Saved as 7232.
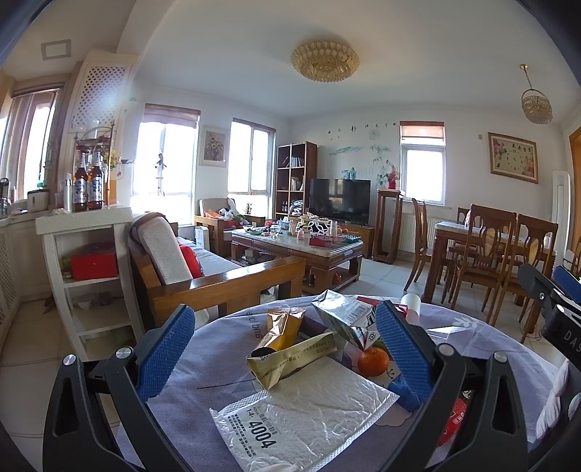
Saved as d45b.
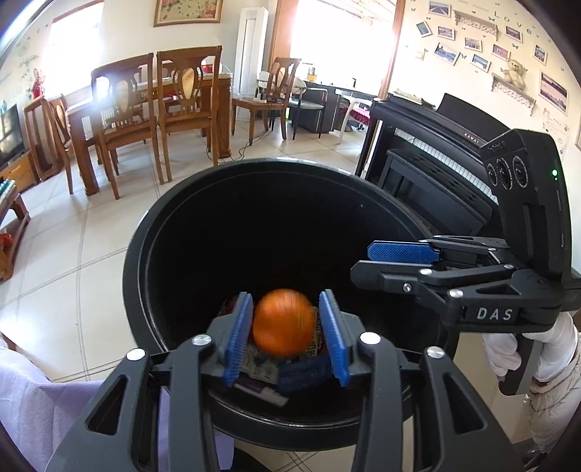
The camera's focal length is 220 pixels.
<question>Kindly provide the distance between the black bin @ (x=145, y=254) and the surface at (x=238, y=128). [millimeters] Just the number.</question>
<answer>2852</answer>
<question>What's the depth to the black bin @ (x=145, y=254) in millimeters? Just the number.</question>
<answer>132</answer>
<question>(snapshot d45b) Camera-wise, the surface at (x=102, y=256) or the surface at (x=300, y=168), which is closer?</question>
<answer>surface at (x=300, y=168)</answer>
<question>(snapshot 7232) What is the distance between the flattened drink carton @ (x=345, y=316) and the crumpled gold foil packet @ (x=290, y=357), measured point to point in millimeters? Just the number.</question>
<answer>87</answer>
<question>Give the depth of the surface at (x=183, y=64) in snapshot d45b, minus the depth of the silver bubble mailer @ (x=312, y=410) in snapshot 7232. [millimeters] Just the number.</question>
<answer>785</answer>
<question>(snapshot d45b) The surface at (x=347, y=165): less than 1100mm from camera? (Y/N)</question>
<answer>N</answer>
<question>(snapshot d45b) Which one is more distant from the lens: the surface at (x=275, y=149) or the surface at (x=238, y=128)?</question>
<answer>surface at (x=238, y=128)</answer>
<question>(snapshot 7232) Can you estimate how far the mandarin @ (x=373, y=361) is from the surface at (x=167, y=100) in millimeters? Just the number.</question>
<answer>3878</answer>
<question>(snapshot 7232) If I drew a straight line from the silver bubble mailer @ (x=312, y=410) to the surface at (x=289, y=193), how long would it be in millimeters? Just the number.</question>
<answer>4486</answer>
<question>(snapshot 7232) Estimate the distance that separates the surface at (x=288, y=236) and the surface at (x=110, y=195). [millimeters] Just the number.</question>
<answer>1802</answer>
